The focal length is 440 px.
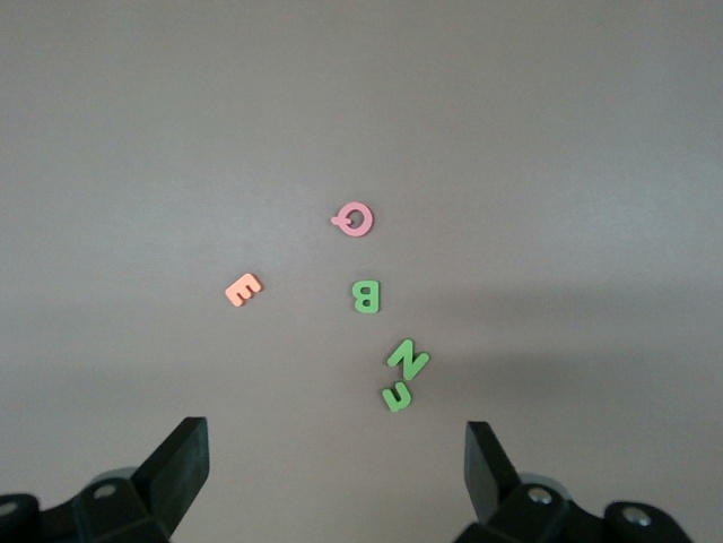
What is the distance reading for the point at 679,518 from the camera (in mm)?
427

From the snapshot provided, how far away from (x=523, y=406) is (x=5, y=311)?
20.90 inches

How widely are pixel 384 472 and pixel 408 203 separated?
0.267m

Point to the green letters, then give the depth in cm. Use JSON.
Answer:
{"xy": [408, 360], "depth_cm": 42.2}

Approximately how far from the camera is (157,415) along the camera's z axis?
17.36 inches

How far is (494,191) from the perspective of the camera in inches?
16.63

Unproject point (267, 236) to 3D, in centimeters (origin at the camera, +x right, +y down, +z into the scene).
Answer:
(-9.6, -3.9, 43.1)

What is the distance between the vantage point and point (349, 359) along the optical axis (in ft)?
1.418

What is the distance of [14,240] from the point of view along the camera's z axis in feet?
1.443

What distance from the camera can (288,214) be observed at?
42.9 centimetres

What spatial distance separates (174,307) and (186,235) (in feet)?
0.237

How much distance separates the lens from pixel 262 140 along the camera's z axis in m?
0.428

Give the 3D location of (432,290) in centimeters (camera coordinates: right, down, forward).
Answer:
(6.5, 1.3, 42.7)

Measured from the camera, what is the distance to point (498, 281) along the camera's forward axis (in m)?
0.425

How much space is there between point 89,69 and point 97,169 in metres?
0.099
